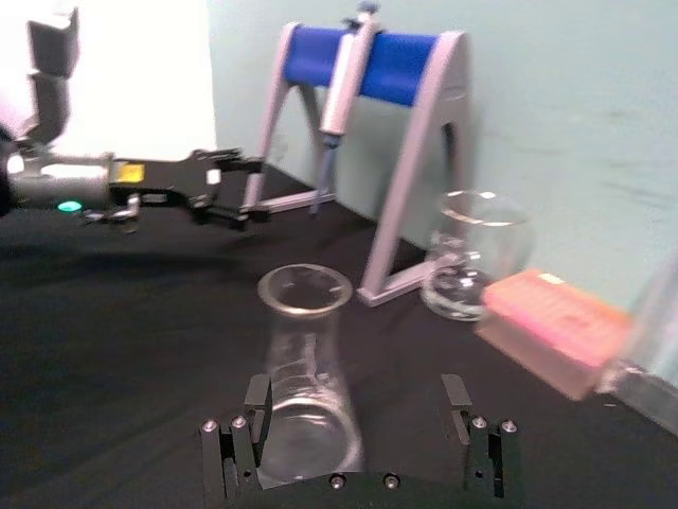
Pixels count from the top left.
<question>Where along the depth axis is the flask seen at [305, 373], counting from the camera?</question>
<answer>218 millimetres.</answer>
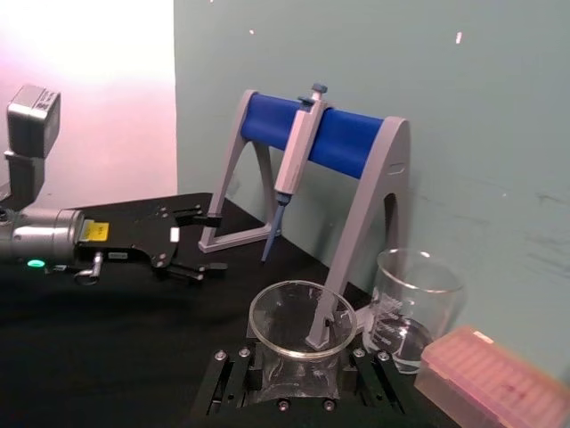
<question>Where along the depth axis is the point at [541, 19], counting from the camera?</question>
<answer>321 millimetres.</answer>
